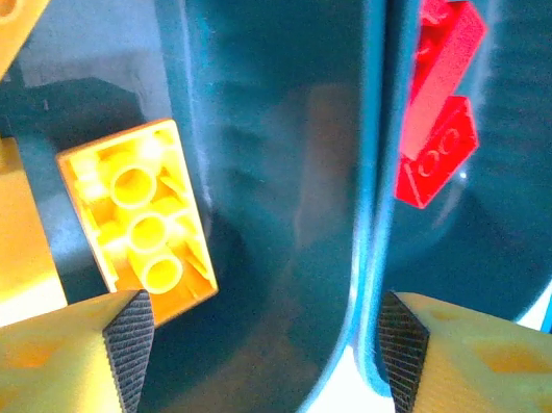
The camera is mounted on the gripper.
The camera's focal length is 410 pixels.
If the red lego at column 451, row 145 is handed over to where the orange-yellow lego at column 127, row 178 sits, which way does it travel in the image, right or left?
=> left
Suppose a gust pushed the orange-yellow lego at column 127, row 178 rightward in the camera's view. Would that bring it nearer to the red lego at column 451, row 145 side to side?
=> yes
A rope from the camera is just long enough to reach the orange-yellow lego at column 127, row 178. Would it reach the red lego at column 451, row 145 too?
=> no
